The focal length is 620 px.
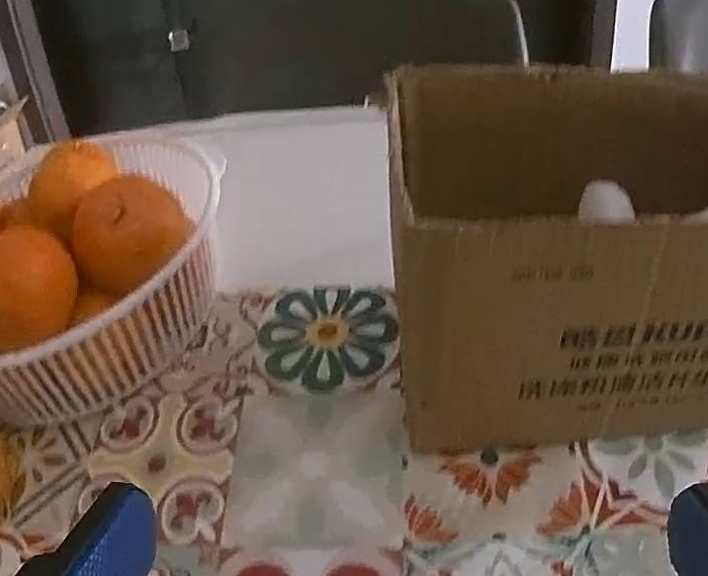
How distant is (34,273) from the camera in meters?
0.303

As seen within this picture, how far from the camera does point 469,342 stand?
25.8 centimetres

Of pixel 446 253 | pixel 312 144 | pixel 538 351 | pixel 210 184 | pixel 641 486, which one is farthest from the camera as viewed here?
pixel 312 144

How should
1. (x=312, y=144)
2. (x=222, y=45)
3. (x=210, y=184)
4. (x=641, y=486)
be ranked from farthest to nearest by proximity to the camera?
(x=222, y=45), (x=312, y=144), (x=210, y=184), (x=641, y=486)

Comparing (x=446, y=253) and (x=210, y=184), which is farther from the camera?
(x=210, y=184)

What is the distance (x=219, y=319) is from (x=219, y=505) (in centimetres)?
14.5

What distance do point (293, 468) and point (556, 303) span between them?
16.9 centimetres

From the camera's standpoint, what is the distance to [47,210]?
1.178 feet

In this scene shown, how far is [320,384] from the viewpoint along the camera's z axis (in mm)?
367

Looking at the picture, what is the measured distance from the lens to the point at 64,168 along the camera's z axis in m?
0.367

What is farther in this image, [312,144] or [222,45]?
[222,45]

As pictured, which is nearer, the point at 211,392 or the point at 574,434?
the point at 574,434

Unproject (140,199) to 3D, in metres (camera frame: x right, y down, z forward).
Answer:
(-0.121, -0.050, 0.335)

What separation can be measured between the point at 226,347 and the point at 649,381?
25.9 cm

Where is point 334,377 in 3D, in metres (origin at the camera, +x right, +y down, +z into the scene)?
(-0.012, 0.053, 0.371)

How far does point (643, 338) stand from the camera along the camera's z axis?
0.829 ft

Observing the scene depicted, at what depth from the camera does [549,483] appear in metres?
0.297

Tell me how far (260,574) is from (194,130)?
0.507 m

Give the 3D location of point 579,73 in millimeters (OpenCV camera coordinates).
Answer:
(124, -122, 318)

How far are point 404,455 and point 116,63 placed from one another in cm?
158.6

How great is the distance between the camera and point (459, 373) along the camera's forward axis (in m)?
0.271

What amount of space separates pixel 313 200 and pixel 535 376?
11.60 inches

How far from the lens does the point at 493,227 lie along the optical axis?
218 millimetres
